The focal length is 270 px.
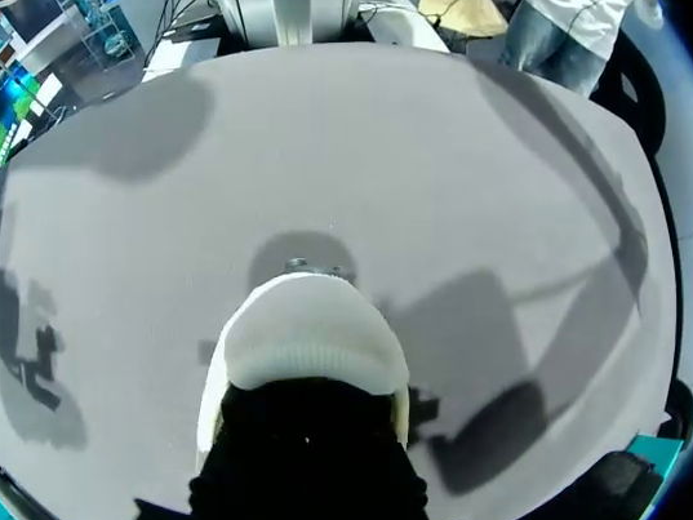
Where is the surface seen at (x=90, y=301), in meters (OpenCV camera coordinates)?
(-0.211, 0.036, 0.151)

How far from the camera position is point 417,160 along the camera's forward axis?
0.663ft

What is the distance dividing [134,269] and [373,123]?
22.4cm

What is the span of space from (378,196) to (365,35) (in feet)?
2.099

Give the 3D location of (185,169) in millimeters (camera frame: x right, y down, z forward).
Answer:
(-127, -73, 182)

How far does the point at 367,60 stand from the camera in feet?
0.735

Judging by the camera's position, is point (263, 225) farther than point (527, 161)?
No

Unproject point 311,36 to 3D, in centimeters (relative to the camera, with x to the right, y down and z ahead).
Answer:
(-6.0, -47.9, 43.9)

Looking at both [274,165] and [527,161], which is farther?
[527,161]

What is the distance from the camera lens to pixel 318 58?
219 mm

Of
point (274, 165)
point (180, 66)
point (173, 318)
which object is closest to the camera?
point (173, 318)

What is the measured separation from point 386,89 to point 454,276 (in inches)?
6.90

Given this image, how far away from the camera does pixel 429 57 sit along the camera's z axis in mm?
236

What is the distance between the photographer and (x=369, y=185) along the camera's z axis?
19.3cm

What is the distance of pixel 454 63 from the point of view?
0.782 feet

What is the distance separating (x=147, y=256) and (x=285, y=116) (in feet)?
0.515

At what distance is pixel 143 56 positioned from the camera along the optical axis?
1098mm

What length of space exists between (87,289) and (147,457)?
151 millimetres

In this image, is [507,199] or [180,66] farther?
[180,66]

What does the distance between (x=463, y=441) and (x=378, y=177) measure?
0.214 m

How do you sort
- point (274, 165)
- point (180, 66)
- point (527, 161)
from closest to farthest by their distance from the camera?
point (274, 165) → point (527, 161) → point (180, 66)

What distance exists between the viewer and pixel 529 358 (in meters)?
0.180

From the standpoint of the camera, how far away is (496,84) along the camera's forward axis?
0.787 ft
